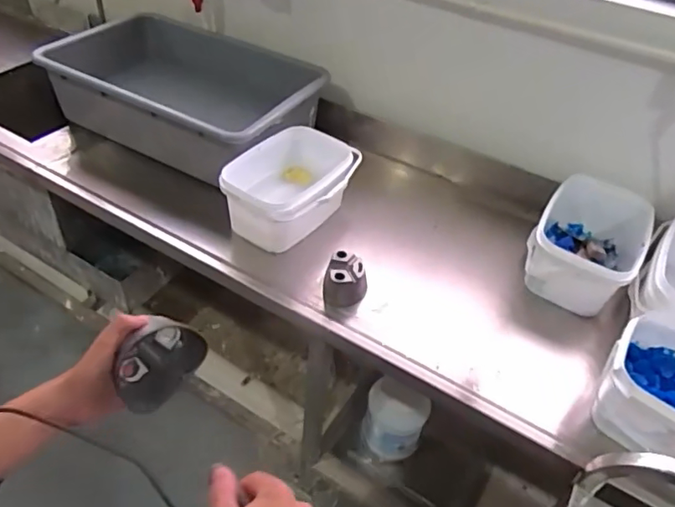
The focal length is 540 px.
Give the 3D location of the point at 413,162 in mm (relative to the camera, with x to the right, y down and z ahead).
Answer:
(201, -243, 1434)

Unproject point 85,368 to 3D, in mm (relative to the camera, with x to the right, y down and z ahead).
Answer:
(-281, 128, 609)

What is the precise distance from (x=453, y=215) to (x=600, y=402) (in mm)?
556

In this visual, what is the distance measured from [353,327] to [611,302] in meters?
0.57

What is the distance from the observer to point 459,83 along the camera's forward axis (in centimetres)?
159.0

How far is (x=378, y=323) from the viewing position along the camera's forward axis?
1101mm

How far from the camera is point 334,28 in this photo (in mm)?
1515

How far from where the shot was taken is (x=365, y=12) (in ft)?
4.79

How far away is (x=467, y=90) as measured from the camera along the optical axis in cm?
159.8

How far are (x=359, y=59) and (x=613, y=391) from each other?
1120 mm

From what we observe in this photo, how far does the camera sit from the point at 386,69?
5.286 feet

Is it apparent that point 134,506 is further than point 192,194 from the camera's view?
Yes

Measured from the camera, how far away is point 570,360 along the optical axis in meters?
1.11

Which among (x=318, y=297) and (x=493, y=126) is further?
(x=493, y=126)

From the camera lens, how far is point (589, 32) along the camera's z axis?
1098 millimetres

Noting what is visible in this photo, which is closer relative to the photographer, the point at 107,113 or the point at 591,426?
the point at 591,426

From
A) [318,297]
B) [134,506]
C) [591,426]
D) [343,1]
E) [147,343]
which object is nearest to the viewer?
[147,343]

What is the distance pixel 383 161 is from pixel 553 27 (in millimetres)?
509

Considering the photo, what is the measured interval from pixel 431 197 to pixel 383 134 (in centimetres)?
21.5

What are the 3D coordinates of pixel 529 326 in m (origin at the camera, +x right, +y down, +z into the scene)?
(0.400, 0.151, 1.149)

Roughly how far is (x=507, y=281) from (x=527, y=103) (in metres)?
0.62

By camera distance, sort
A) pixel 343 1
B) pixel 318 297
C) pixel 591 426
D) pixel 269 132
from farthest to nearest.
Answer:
pixel 343 1 → pixel 269 132 → pixel 318 297 → pixel 591 426

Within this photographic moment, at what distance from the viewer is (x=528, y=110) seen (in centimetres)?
155.6
